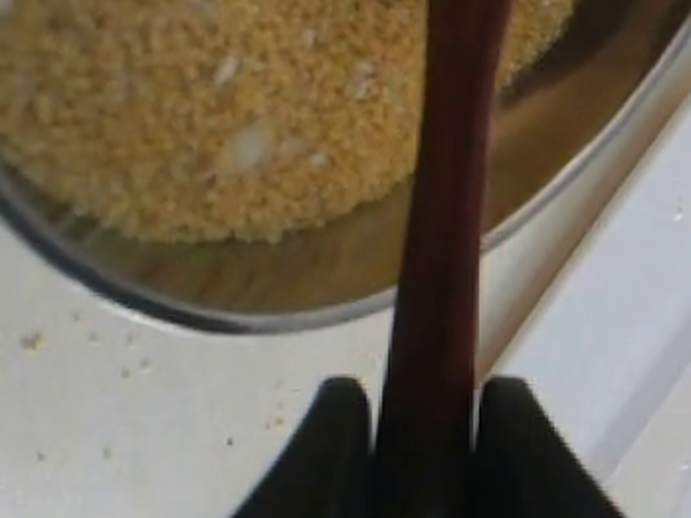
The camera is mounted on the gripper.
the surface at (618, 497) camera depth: 563 millimeters
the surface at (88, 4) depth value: 101 millimeters
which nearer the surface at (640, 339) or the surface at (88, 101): The surface at (88, 101)
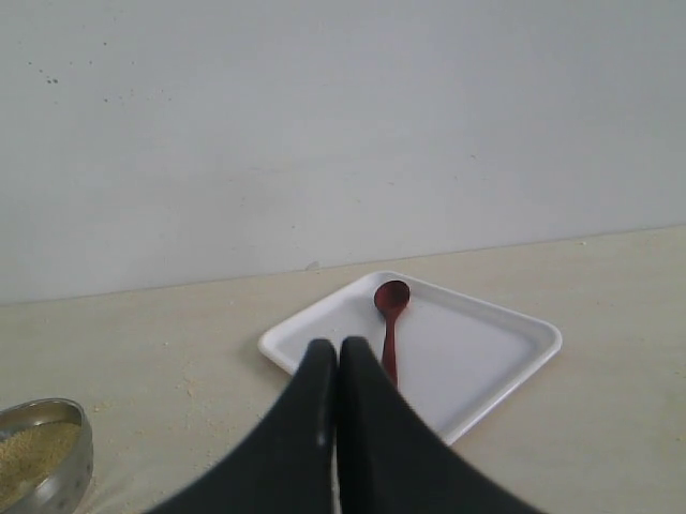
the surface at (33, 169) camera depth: 737 millimeters
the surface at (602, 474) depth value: 345 millimeters
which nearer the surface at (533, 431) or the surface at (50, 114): The surface at (533, 431)
